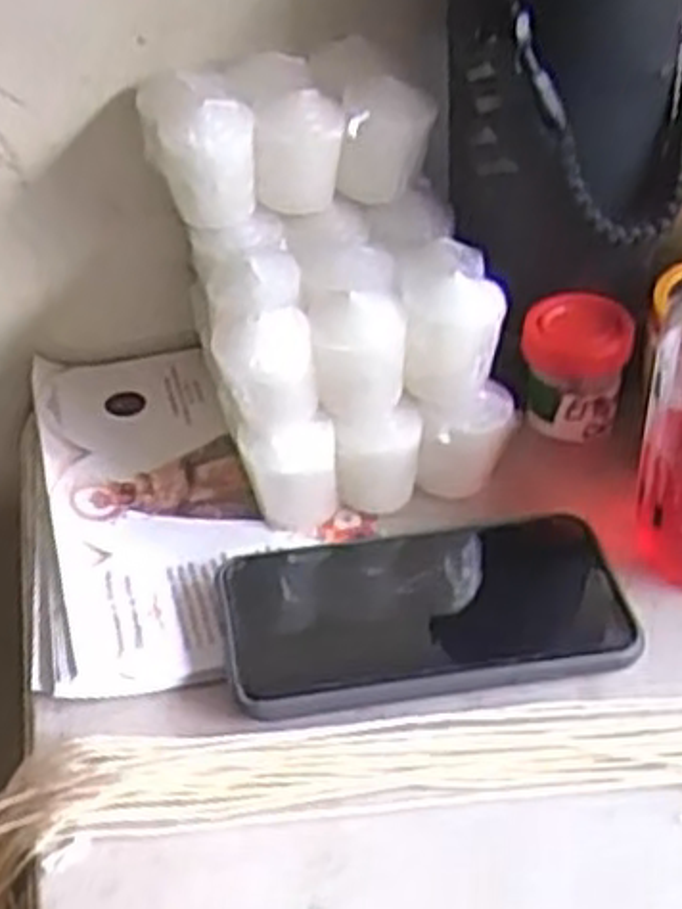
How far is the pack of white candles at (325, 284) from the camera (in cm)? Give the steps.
Edges: (262, 52), (394, 514)
Real size ~ 20.9 cm
Size in pixels = sqrt((394 - 262)**2 + (514 - 52)**2) = 480 px
Focal length ~ 1250 px
Distance = focal length * real size / size in pixels = 1250 * 20.9 / 480 = 54.4 cm
